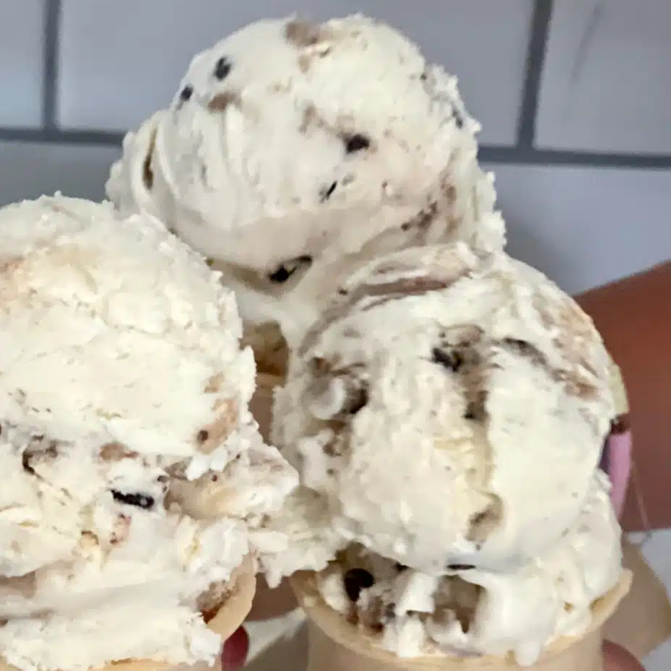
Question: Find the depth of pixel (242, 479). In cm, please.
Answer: Around 27.5cm.

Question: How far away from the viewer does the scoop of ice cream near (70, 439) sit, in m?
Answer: Maybe 0.263m.

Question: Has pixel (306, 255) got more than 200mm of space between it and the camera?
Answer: Yes

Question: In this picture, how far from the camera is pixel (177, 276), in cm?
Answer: Looks like 26.9cm.

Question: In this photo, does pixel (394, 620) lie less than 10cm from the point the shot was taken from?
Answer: No

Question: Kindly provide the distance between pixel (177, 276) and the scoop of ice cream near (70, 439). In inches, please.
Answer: Around 1.2in, point to point.

